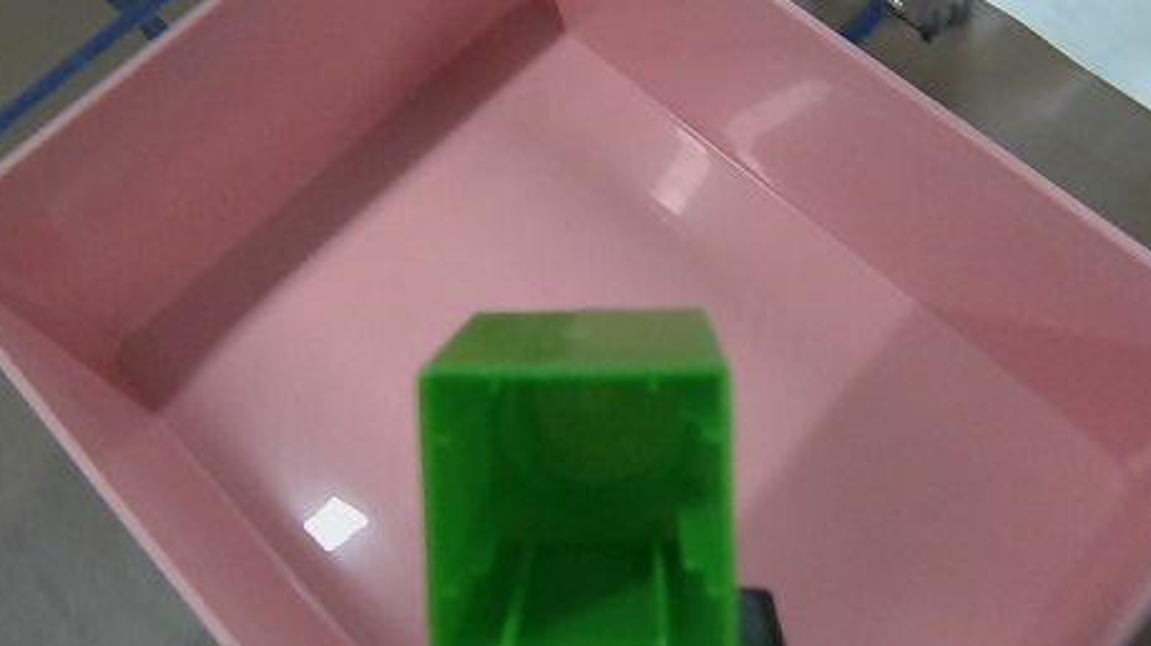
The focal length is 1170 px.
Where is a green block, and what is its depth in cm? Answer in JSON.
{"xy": [574, 428], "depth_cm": 16.5}
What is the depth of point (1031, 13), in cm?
56.3
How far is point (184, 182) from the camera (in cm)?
41.7
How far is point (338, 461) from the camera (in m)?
0.414
